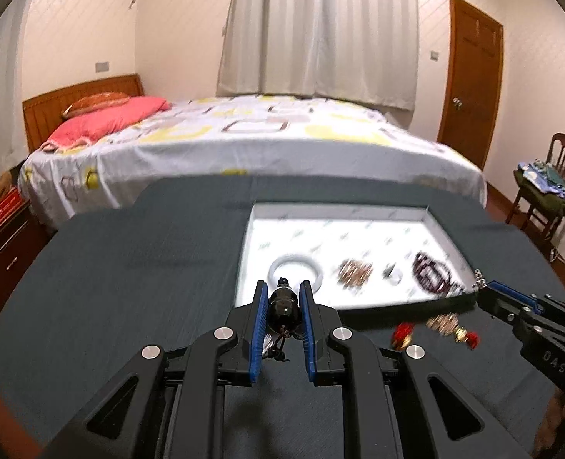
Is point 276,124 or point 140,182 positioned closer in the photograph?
point 140,182

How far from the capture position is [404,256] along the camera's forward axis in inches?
12.95

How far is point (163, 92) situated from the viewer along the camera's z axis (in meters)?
1.715

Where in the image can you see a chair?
(541, 200)

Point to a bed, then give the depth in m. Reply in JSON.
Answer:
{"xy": [245, 143], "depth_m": 0.608}

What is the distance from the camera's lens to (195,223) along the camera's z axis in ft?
1.278

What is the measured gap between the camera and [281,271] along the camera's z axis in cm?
30.6

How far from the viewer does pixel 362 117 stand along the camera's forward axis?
1068mm

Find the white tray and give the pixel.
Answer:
[253,228]

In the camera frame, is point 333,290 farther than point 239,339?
Yes

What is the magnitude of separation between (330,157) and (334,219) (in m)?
0.268

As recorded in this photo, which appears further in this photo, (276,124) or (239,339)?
(276,124)

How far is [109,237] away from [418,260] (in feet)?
1.699

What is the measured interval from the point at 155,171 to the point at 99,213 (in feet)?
0.853

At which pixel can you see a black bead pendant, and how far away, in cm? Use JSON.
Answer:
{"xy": [282, 309], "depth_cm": 11.2}

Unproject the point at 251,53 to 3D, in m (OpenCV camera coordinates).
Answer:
(-0.252, -1.410, 1.507)

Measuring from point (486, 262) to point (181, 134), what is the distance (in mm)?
894

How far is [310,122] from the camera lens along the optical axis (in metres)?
0.809

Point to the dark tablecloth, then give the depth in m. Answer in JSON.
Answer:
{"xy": [111, 289], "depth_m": 0.259}

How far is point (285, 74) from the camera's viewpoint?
158.9 centimetres

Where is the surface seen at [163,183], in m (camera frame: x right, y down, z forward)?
(-0.317, -0.123, 0.569)

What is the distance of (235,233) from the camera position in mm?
369
